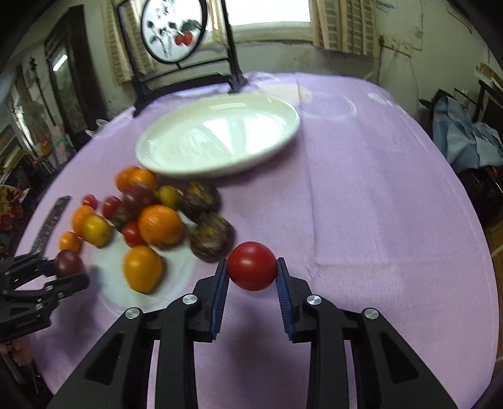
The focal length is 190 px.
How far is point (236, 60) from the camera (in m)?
0.399
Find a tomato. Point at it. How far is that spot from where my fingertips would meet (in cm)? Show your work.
Where the fingertips would meet: pixel (254, 267), depth ≈ 12.9 cm
Tomato: pixel (251, 266), depth ≈ 10.2 cm
Forward = object depth − fingertip depth = 10.2 − 12.9 = -2.7 cm
Right of the fingertips ≈ -0.2 cm
Down from the fingertips ≈ -0.8 cm
Total distance = √(forward² + right² + down²) = √((-2.7)² + (-0.2)² + (-0.8)²) = 2.8 cm
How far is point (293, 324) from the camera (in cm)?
6.6
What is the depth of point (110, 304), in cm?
14.0
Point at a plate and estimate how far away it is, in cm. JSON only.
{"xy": [219, 135], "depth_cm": 29.1}
